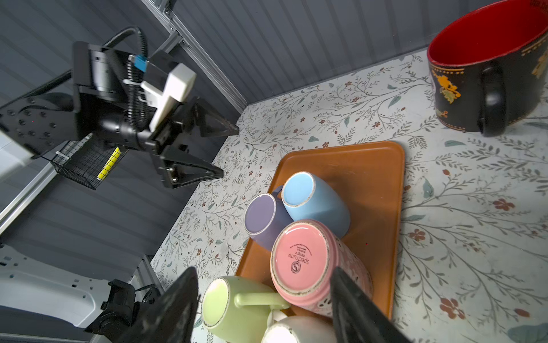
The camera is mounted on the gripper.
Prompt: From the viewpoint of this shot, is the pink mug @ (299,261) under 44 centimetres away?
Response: Yes.

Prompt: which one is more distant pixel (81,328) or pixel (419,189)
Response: Pixel (81,328).

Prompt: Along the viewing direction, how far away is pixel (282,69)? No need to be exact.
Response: 69 centimetres.

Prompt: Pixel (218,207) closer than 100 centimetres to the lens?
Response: Yes.

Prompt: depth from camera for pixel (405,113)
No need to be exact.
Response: 36 centimetres.

